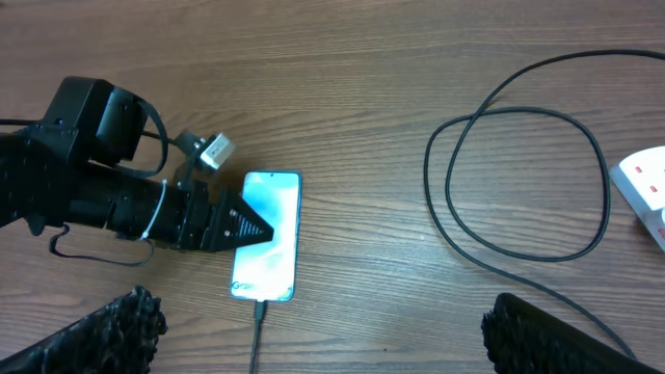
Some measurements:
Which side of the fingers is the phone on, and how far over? left: 3.2 inches
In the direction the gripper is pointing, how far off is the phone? about 10.4 inches
